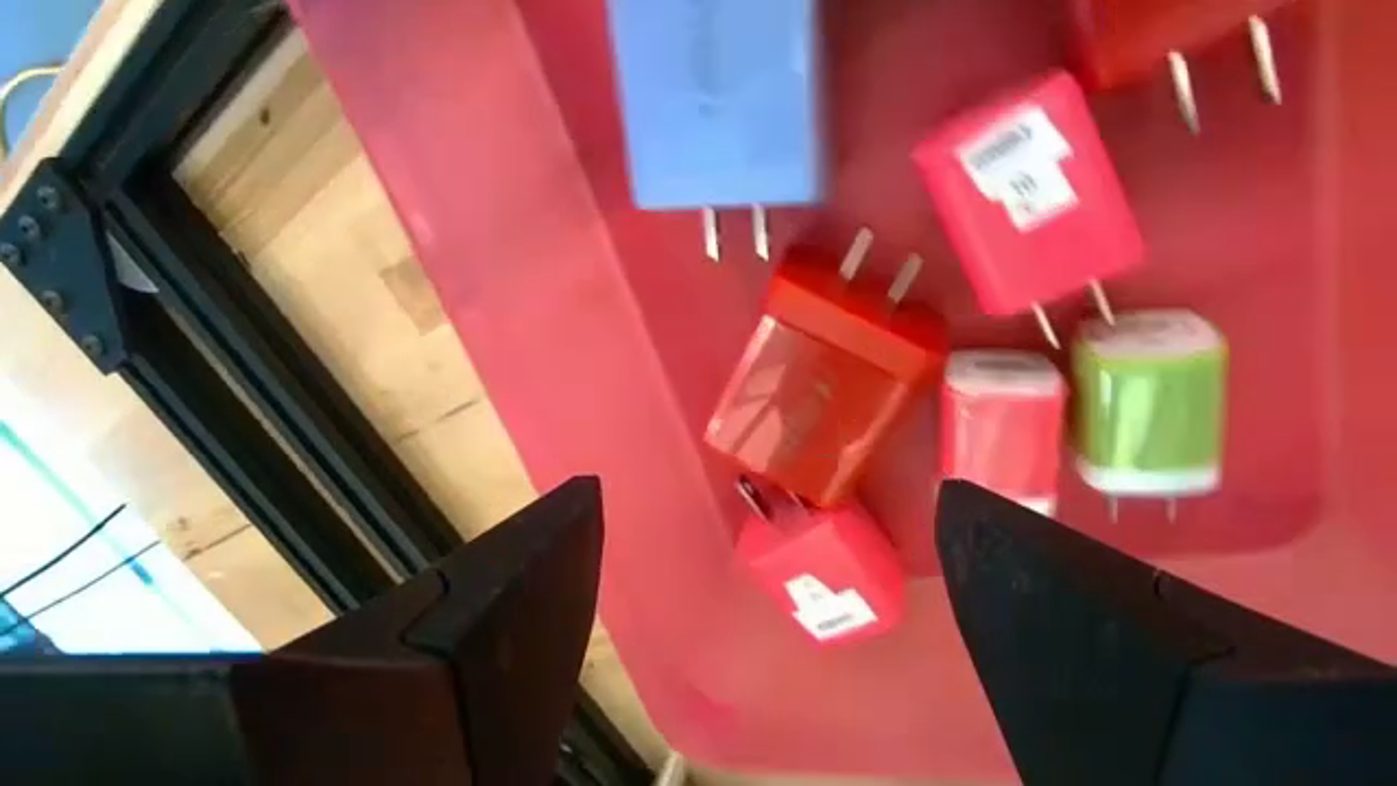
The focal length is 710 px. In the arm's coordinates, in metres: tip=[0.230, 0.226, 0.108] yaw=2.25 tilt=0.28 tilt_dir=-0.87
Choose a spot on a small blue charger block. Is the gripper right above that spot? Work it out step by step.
Small blue charger block: at (714, 55)
Where the gripper would land: (827, 378)
Error right in the picture ≈ -0.026 m
Error up in the picture ≈ 0.073 m
Picture right, in the arm's axes = (cos(yaw), sin(yaw)) = (cos(2.25), sin(2.25)) = (-0.628, 0.778)
Picture up, in the arm's axes = (-sin(yaw), cos(yaw)) = (-0.778, -0.628)
Move = error right · picture right + error up · picture up = -0.026 · (-0.628, 0.778) + 0.073 · (-0.778, -0.628) = (-0.040, -0.066) m
Target = tip + move = (0.230, 0.226) + (-0.040, -0.066) = (0.190, 0.160) m
Length of the move = √((-0.040)² + (-0.066)²) = 0.077 m
Lined up (within 0.02 m)? 0.077 ≥ 0.02, so no
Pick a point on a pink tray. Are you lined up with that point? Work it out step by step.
Pink tray: at (603, 319)
Where the gripper would land: (827, 378)
Error right in the picture ≈ -0.069 m
Error up in the picture ≈ 0.005 m
Picture right, in the arm's axes = (cos(yaw), sin(yaw)) = (cos(2.25), sin(2.25)) = (-0.628, 0.778)
Picture up, in the arm's axes = (-sin(yaw), cos(yaw)) = (-0.778, -0.628)
Move = error right · picture right + error up · picture up = -0.069 · (-0.628, 0.778) + 0.005 · (-0.778, -0.628) = (0.039, -0.057) m
Target = tip + move = (0.230, 0.226) + (0.039, -0.057) = (0.269, 0.169) m
Length of the move = √(0.039² + (-0.057)²) = 0.069 m
Lined up (within 0.02 m)? 0.069 ≥ 0.02, so no
